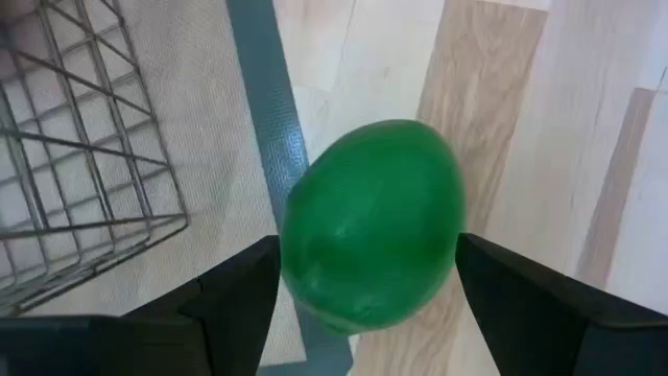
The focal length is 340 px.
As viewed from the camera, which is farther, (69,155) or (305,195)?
(69,155)

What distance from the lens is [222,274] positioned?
7.7 centimetres

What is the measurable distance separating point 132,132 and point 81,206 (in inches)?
2.24

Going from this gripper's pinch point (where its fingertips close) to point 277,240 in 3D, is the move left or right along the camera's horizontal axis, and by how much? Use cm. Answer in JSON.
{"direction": "left", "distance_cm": 2.8}

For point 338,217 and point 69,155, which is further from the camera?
point 69,155

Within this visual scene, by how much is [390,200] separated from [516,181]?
81 millimetres

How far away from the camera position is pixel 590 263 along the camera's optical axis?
6.13 inches

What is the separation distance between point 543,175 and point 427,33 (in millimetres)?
87

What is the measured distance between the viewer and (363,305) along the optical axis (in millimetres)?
113

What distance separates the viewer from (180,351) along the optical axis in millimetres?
52

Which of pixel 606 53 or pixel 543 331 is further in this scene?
pixel 606 53

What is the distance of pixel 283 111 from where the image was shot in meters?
0.177

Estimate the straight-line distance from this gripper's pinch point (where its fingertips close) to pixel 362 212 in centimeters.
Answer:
1.2

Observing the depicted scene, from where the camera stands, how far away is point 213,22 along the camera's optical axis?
0.594 feet

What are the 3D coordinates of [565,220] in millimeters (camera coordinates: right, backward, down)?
(107, -156, 14)

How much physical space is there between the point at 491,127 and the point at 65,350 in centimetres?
16.7

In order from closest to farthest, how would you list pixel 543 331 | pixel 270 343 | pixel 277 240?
pixel 543 331
pixel 277 240
pixel 270 343

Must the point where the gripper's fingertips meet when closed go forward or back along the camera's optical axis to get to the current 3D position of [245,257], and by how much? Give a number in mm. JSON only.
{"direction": "back", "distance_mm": 22}

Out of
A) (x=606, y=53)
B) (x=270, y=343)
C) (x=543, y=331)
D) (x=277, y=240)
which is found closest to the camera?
(x=543, y=331)

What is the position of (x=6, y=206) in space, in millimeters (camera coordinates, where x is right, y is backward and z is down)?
(-209, -212, 10)

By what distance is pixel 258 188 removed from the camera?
182 millimetres

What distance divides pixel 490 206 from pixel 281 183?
0.105 m

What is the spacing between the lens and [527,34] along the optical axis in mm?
154

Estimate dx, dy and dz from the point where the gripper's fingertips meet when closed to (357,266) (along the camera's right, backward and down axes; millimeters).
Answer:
(-3, -2, 6)

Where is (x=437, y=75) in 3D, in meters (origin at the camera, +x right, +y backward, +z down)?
(0.049, -0.162, -0.056)

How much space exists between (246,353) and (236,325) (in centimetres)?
1.1

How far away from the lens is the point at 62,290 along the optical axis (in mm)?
209
